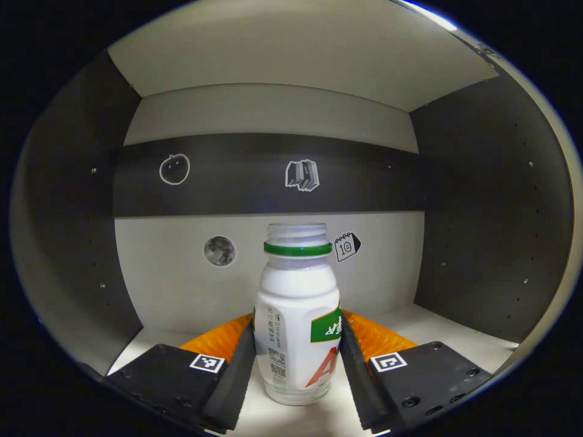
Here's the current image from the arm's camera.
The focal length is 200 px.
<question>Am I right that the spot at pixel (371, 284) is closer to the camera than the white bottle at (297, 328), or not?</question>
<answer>No.</answer>
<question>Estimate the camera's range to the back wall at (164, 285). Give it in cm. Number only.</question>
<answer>21.2</answer>
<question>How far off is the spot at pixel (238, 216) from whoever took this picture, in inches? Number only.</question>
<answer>9.0</answer>
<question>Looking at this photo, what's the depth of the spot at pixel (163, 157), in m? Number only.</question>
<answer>0.205</answer>
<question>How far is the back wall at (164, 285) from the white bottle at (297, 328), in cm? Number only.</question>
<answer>22.1</answer>
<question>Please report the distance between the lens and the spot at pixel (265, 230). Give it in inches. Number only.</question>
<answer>9.2</answer>
